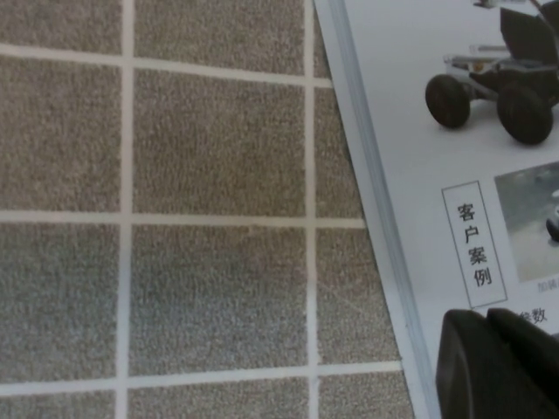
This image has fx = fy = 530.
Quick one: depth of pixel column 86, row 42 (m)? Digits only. 0.158
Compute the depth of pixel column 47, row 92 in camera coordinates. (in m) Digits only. 0.152
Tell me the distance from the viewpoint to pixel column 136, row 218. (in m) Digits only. 0.154
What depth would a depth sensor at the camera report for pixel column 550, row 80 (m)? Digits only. 0.180
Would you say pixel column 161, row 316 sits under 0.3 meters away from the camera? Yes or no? Yes.
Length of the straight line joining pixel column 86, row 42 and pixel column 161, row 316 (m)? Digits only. 0.084
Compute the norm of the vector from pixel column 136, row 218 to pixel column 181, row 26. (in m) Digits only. 0.062
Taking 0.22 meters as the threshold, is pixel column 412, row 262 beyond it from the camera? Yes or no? No.
